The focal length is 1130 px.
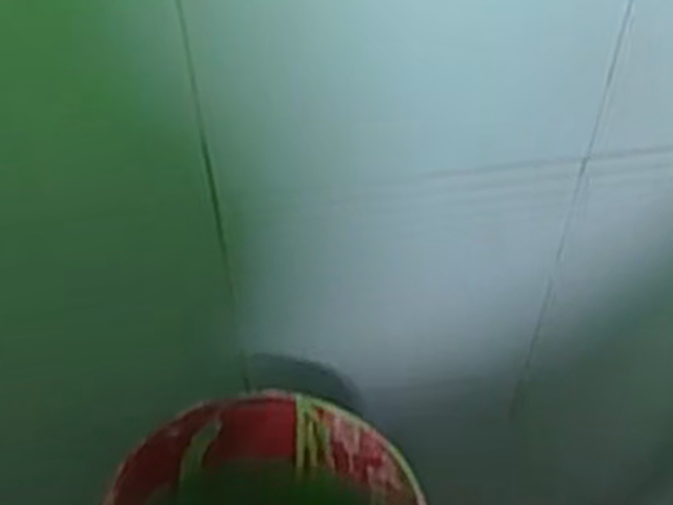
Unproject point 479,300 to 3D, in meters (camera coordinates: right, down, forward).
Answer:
(0.095, 0.032, 0.745)

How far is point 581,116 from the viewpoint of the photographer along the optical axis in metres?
0.594

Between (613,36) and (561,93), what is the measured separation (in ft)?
0.158

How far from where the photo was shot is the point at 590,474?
1.077 metres

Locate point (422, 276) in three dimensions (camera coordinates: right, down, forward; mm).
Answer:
(56, 16, 726)

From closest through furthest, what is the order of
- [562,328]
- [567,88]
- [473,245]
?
[567,88] → [473,245] → [562,328]

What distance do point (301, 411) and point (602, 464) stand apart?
46.0 centimetres

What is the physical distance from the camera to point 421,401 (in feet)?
2.785

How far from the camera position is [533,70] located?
57.6 centimetres

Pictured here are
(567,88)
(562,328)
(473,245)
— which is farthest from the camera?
(562,328)

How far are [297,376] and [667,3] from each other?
391mm

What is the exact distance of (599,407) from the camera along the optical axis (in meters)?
0.932

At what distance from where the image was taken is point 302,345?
2.559 feet

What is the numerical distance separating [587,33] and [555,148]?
0.284 ft

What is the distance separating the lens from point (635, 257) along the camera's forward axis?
28.57 inches

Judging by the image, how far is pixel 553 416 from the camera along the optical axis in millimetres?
926

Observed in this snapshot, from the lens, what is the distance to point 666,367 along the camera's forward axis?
89.1cm

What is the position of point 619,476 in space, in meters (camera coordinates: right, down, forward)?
(0.281, 0.222, 1.099)

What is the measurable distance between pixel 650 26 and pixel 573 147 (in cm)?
9.4

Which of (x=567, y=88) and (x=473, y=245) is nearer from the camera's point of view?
(x=567, y=88)

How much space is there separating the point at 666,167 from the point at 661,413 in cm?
39.9
